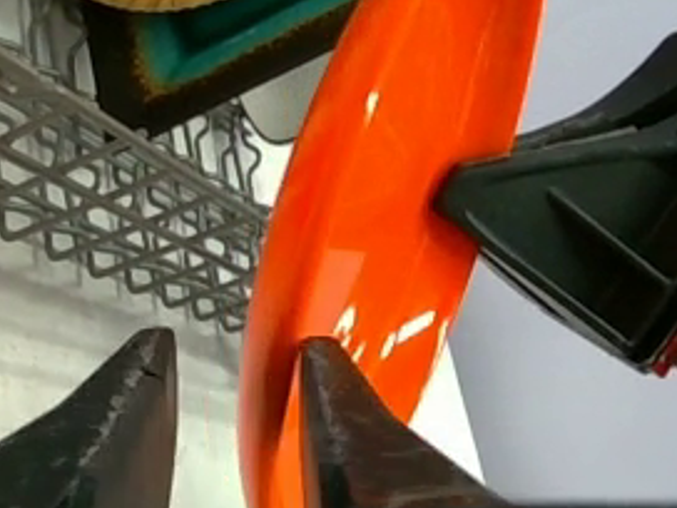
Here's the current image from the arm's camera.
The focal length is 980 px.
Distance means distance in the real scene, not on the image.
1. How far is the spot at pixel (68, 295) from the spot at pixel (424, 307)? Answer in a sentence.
The segment joining the spot at pixel (68, 295) and the spot at pixel (424, 307) has a length of 0.210 m.
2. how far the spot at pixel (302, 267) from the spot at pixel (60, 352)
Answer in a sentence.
The spot at pixel (302, 267) and the spot at pixel (60, 352) are 0.284 m apart.
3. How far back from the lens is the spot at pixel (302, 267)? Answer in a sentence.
From the viewpoint of this photo, the spot at pixel (302, 267) is 0.144 m away.
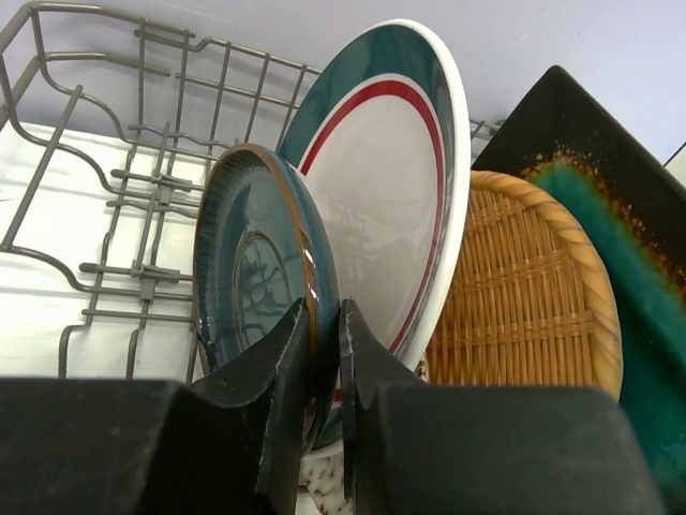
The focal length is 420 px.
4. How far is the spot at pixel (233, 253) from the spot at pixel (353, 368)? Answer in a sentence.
The segment joining the spot at pixel (233, 253) and the spot at pixel (353, 368) has a length of 0.145 m.
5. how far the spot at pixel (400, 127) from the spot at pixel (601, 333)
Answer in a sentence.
The spot at pixel (400, 127) and the spot at pixel (601, 333) are 0.109 m apart.
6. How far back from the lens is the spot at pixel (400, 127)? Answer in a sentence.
From the viewpoint of this photo, the spot at pixel (400, 127) is 0.176 m away.
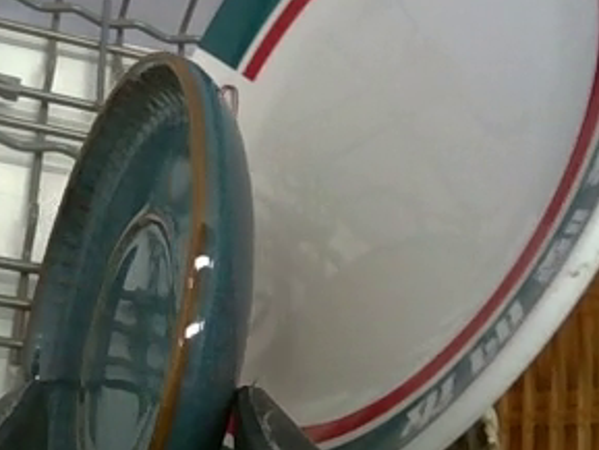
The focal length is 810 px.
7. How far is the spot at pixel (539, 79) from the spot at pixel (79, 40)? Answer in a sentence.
The segment joining the spot at pixel (539, 79) and the spot at pixel (79, 40) has a length of 0.235 m.
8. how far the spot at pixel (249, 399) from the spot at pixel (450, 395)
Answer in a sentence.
The spot at pixel (249, 399) and the spot at pixel (450, 395) are 0.035 m apart.
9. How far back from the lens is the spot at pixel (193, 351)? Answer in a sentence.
From the viewpoint of this photo, the spot at pixel (193, 351) is 0.130 m away.
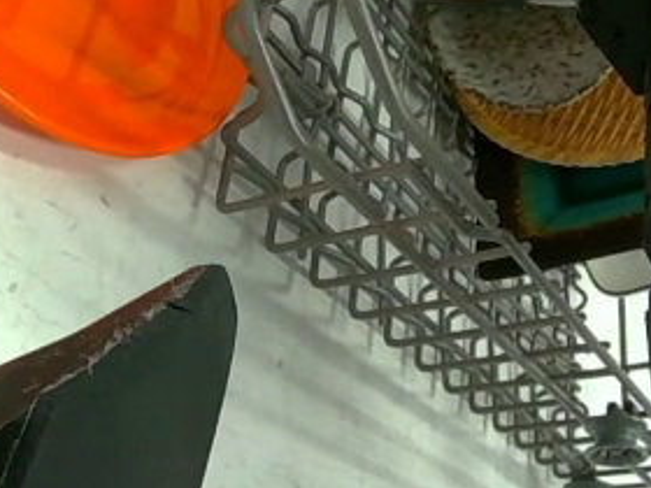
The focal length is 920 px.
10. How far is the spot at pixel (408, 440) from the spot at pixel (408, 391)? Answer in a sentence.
The segment joining the spot at pixel (408, 440) and the spot at pixel (408, 391) has a length of 0.022 m.
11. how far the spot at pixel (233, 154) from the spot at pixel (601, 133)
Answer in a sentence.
The spot at pixel (233, 154) and the spot at pixel (601, 133) are 0.216 m apart.
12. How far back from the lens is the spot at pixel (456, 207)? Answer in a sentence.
From the viewpoint of this photo, the spot at pixel (456, 207) is 0.292 m away.
